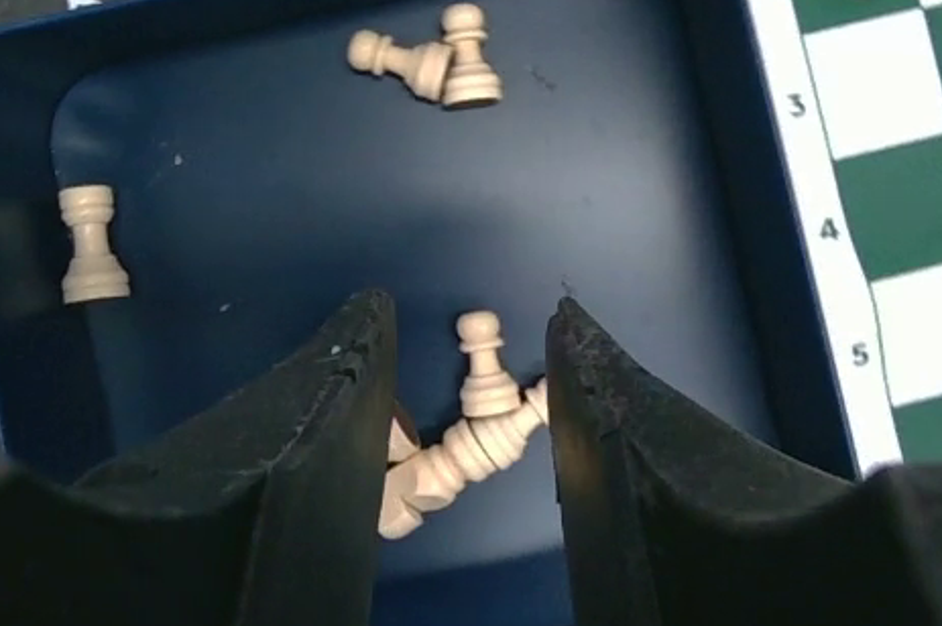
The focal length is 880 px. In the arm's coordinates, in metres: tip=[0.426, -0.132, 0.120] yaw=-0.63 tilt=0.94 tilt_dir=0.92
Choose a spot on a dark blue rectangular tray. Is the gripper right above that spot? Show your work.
Dark blue rectangular tray: at (308, 190)
Going straight down, the gripper lands at: (460, 294)
Gap right in the picture ≈ -0.043 m
Gap up in the picture ≈ 0.030 m
Picture right, in the arm's axes = (cos(yaw), sin(yaw)) = (cos(-0.63), sin(-0.63)) = (0.808, -0.589)
Picture up, in the arm's axes = (-sin(yaw), cos(yaw)) = (0.589, 0.808)
Move = gap right × picture right + gap up × picture up = -0.043 × (0.808, -0.589) + 0.030 × (0.589, 0.808) = (-0.017, 0.050) m
New position = tip + move = (0.426, -0.132) + (-0.017, 0.050) = (0.409, -0.082) m
Length of the move = √((-0.017)² + 0.050²) = 0.053 m
Lined up (within 0.02 m)? 0.053 ≥ 0.02, so no
